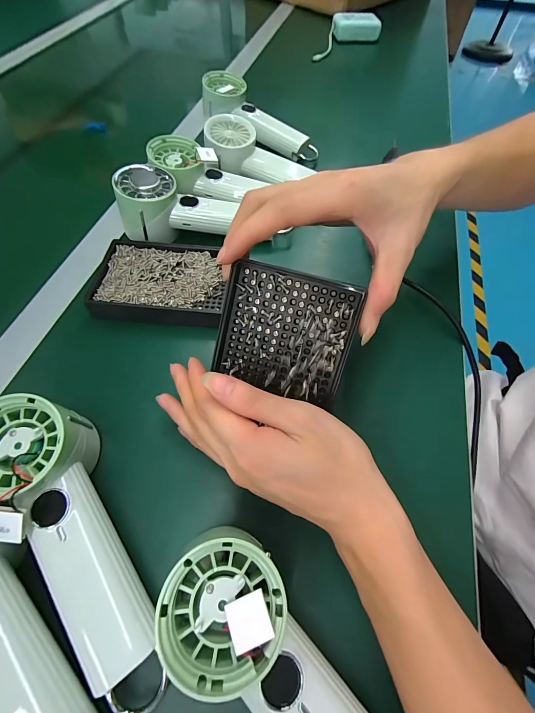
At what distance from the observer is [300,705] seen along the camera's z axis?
0.153 meters

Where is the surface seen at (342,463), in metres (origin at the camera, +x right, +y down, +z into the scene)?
(0.044, 0.062, 0.179)

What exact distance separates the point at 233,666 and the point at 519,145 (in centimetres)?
42.0

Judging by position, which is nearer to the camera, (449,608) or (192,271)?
(449,608)

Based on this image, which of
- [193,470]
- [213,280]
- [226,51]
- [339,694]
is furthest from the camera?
[226,51]

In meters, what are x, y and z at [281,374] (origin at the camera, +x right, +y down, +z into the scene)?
(0.010, 0.013, 0.225)

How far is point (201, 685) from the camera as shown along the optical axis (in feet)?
0.466

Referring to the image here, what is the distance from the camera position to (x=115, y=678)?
16.5 cm

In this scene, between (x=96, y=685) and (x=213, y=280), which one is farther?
(x=213, y=280)

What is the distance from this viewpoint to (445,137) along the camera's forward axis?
38.95 inches

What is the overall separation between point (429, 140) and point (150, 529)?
4.210 feet

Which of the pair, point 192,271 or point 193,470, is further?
point 192,271

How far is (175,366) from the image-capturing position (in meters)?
0.245

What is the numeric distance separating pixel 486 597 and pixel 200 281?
410 mm

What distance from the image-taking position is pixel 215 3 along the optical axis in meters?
1.207

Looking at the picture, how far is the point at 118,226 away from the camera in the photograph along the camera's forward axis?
0.374 m

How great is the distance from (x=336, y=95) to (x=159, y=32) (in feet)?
2.416

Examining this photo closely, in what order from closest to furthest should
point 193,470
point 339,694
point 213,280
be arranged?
point 339,694, point 193,470, point 213,280

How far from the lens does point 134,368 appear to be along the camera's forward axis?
0.905 feet

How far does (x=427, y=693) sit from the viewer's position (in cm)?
15.4

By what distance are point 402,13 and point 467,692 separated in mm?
1214

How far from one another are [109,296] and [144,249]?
6.9 cm

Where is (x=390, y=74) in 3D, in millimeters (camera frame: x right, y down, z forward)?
(321, -738, 806)
